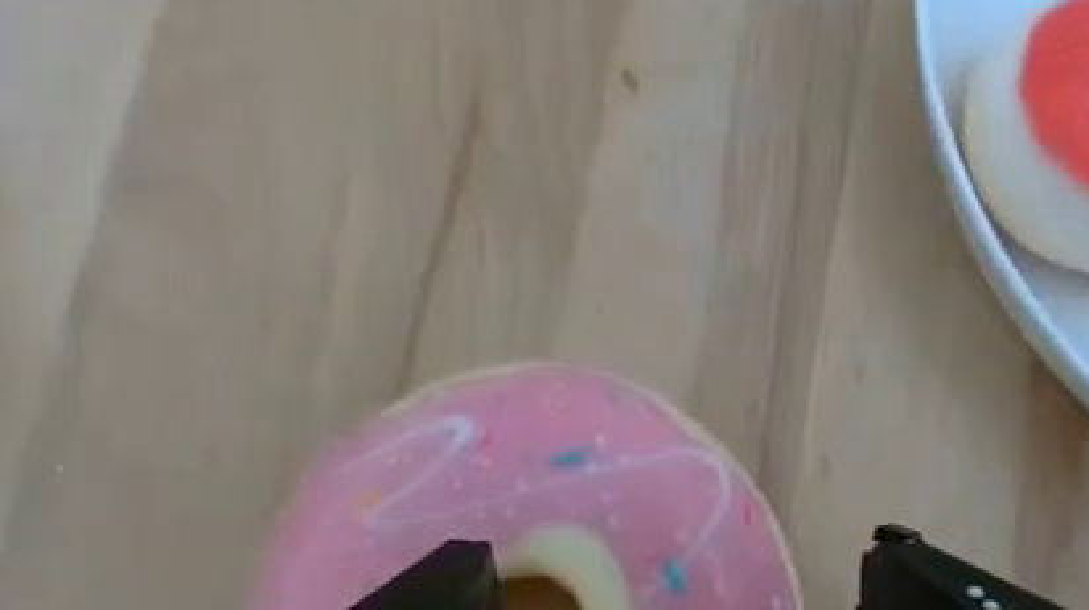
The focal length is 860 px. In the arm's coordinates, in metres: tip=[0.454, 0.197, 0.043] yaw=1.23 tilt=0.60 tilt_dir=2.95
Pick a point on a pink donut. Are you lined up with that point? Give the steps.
Pink donut: pixel (529, 450)
Spot straight below the gripper: (681, 563)
Error right in the picture ≈ -0.021 m
Error up in the picture ≈ 0.016 m
Picture right, in the arm's axes = (cos(yaw), sin(yaw)) = (cos(1.23), sin(1.23)) = (0.334, 0.942)
Picture up, in the arm's axes = (-sin(yaw), cos(yaw)) = (-0.942, 0.334)
Move = error right × picture right + error up × picture up = -0.021 × (0.334, 0.942) + 0.016 × (-0.942, 0.334) = (-0.022, -0.014) m
Target = tip + move = (0.454, 0.197) + (-0.022, -0.014) = (0.432, 0.183) m
Distance to move = √((-0.022)² + (-0.014)²) = 0.026 m
Lined up (within 0.02 m)? 0.026 ≥ 0.02, so no
